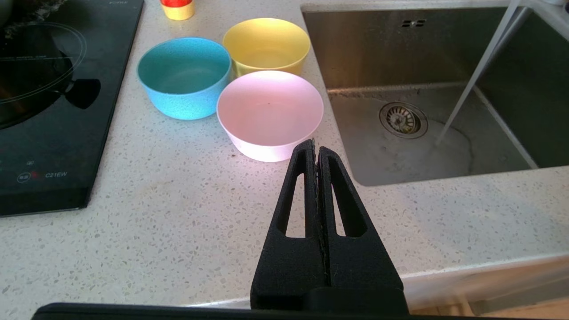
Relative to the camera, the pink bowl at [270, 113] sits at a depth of 37 centimetres.
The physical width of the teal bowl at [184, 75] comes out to 11 centimetres.
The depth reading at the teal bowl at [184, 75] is 41 centimetres.
